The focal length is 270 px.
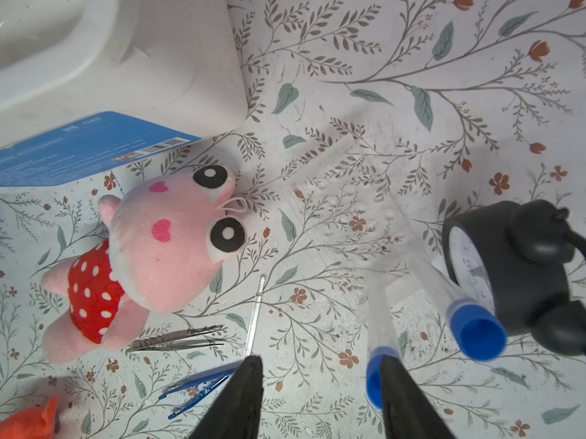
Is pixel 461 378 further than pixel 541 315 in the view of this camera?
Yes

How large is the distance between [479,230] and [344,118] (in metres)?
0.15

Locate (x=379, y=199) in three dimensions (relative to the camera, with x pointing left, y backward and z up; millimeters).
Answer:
(-82, -245, 18)

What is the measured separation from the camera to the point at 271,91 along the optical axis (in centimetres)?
26.8

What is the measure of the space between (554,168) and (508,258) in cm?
12.5

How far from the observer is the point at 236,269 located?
29.1 centimetres

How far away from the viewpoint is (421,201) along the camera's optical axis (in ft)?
0.77

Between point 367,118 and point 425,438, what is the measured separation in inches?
9.19

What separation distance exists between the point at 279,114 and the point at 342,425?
30.0 cm

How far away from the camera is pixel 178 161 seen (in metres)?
0.30

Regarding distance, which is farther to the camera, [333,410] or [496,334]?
[333,410]

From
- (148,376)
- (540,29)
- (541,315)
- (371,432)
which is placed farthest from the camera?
(148,376)

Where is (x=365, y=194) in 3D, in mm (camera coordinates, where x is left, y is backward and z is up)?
(-70, -248, 22)

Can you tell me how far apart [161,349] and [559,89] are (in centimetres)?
45.5

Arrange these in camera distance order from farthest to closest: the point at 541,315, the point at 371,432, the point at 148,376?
the point at 148,376 → the point at 371,432 → the point at 541,315

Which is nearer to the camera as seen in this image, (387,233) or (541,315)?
(541,315)

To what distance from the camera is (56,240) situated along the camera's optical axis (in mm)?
352

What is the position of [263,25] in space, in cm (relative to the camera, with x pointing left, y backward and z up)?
(2.7, -26.6, 17.7)

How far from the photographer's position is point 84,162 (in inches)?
10.33

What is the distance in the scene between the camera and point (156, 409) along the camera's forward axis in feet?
1.08

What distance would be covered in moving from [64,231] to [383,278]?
36.9cm

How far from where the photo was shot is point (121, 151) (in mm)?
256

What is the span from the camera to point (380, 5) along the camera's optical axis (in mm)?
235
